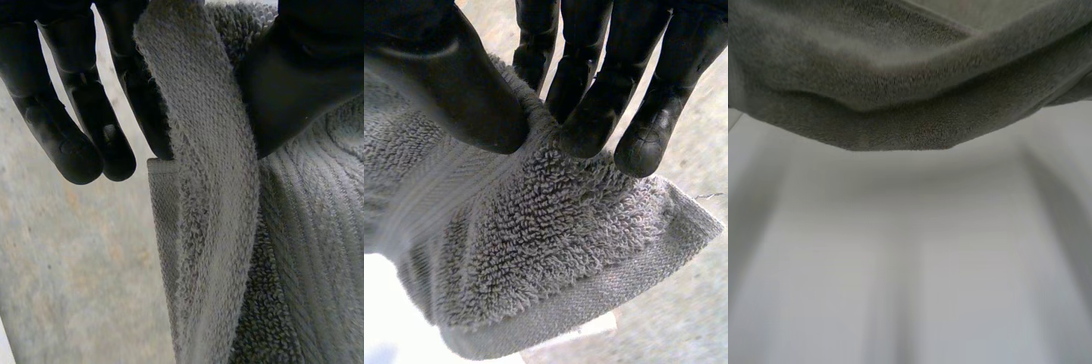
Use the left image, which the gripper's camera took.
Prompt: is the grey concrete wall at <76, 274> closer than 900 millimeters to the camera
A) No
B) Yes
Response: B

Prompt: Work out how far the spot at pixel <154, 251> is from the camera's viewpoint.
A) 175 millimeters
B) 272 millimeters
C) 424 millimeters
D) 661 millimeters
Response: D

Prompt: depth from camera for the spot at pixel <150, 207>
A) 359 millimeters
B) 190 millimeters
C) 680 millimeters
Response: C

Prompt: Depth estimate for the spot at pixel <158, 277>, please.
A) 653 millimeters
B) 1418 millimeters
Response: A

Prompt: Find the depth of the spot at pixel <75, 350>.
A) 598 millimeters
B) 326 millimeters
Response: A

Prompt: What's the camera's distance to the spot at pixel <149, 256>?
A) 441 millimeters
B) 979 millimeters
C) 657 millimeters
Response: C

Prompt: Q: distance between the spot at pixel <150, 207> and the grey concrete wall at <76, 274>?
A) 216 millimeters
B) 121 millimeters
C) 38 millimeters
D) 68 millimeters
Response: A

